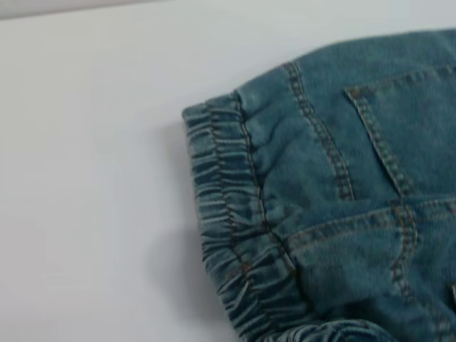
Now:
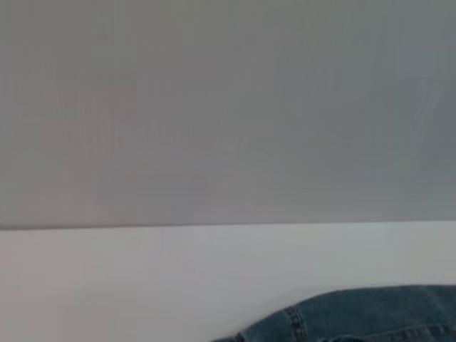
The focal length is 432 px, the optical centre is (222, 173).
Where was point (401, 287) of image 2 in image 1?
[409, 34]
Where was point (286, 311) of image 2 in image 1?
[284, 67]
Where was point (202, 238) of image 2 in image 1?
[191, 9]
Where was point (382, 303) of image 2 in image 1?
[386, 51]
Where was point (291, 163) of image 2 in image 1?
out of view
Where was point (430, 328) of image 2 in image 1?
[437, 69]
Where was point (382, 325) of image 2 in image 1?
[385, 71]
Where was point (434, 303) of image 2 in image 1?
[444, 46]
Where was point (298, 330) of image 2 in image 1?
[295, 85]
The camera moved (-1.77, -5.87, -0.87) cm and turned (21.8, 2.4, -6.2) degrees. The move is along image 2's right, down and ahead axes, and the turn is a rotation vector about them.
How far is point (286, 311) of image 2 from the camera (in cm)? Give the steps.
Same point in image 1: (284, 67)
Lens distortion: small
Without the rotation = (284, 67) rotated by (-21.8, -2.4, 6.2) degrees = (267, 240)
Shift in y = 240 - 311 = -71 px
Pixels from centre = 240 - 173 = 67 px
Depth = (focal length × move down - pixels from centre × move ahead) / shift = (432 × (-5.87) - 67 × (-0.87)) / (-71) = (-2535.84 - (-58.29)) / (-71) = -2477.55 / (-71) = 34.9 cm
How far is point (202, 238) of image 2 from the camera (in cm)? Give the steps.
Same point in image 1: (191, 9)
Lens distortion: small
Without the rotation = (191, 9) rotated by (-21.8, -2.4, 6.2) degrees = (183, 177)
Shift in y = 177 - 238 = -61 px
Pixels from centre = 177 - 173 = 4 px
Depth = (focal length × move down - pixels from centre × move ahead) / shift = (432 × (-5.87) - 4 × (-0.87)) / (-61) = (-2535.84 - (-3.48)) / (-61) = -2532.36 / (-61) = 41.5 cm
